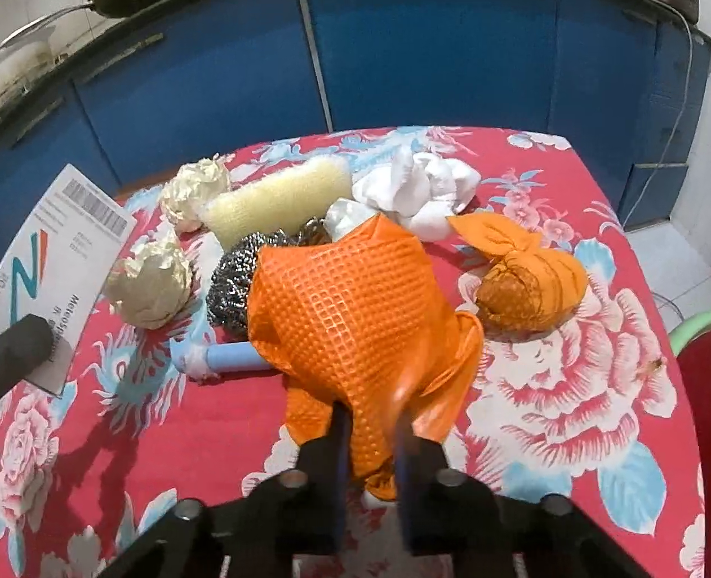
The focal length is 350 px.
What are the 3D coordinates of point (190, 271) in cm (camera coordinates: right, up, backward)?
(-10.8, 1.3, -20.9)

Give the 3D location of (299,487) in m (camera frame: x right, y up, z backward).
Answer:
(-0.013, -0.045, -0.070)

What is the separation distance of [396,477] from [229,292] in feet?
0.349

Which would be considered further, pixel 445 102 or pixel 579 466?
pixel 445 102

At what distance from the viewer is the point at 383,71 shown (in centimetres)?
49.3

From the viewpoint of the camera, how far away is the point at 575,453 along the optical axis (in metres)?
0.101

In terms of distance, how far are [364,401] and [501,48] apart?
2.185ft

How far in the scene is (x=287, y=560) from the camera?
52 millimetres

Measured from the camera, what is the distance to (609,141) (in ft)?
2.159

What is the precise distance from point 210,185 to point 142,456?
189 mm

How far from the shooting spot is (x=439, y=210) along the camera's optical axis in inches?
6.64

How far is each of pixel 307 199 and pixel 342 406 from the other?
0.388 feet

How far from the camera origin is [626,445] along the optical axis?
0.095m

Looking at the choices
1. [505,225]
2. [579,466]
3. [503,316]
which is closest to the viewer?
[579,466]

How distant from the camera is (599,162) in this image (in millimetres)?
704

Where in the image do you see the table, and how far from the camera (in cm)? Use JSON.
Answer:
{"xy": [655, 411], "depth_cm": 9.9}

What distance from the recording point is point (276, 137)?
0.535 metres

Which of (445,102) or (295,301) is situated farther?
(445,102)
